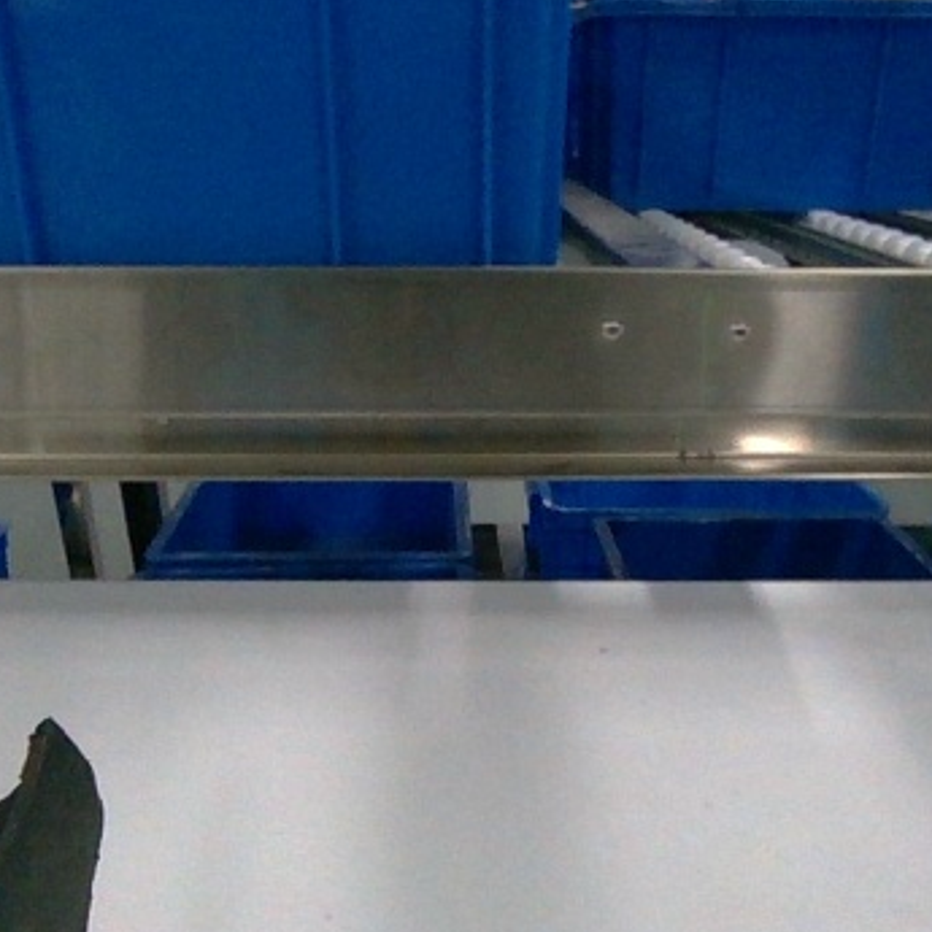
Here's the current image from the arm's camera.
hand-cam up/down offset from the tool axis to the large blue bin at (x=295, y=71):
0.7 cm up.
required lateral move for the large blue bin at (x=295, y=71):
Left.
